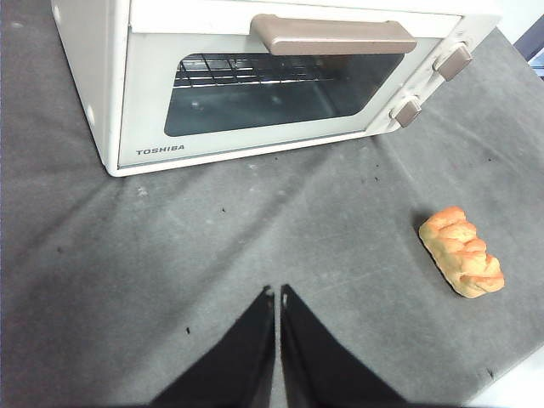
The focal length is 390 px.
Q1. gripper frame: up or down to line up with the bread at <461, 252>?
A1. Down

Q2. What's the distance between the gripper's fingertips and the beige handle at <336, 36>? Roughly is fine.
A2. 19 cm

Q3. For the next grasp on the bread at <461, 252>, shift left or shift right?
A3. Right

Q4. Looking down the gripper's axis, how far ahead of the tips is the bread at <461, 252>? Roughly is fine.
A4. 27 cm

